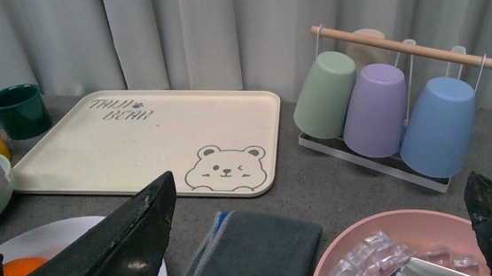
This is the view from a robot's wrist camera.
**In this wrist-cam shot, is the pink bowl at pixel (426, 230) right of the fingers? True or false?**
True

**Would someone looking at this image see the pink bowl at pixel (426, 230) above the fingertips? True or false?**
False.

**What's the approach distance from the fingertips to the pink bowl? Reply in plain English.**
Still 0.147 m.

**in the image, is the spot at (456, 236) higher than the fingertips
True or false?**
False.

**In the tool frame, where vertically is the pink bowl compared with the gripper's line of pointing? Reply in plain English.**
Offset is 0.198 m down.

